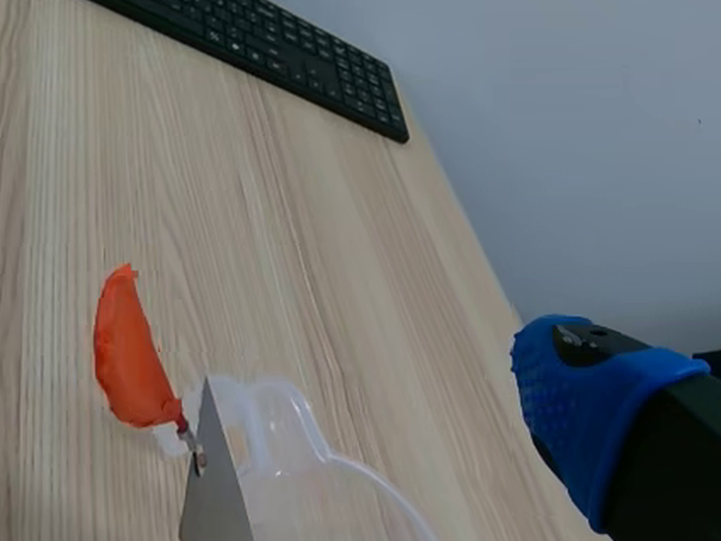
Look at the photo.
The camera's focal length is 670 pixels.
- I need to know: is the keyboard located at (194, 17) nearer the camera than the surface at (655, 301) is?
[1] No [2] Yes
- [2]
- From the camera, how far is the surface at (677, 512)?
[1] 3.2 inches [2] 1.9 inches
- [1]
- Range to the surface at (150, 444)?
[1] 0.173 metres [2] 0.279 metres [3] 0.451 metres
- [2]
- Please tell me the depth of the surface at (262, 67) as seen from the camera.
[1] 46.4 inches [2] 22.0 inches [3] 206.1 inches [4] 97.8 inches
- [2]
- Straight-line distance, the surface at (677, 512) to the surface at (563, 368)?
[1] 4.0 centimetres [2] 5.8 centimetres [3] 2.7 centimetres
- [3]
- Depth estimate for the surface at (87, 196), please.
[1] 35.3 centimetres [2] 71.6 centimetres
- [1]
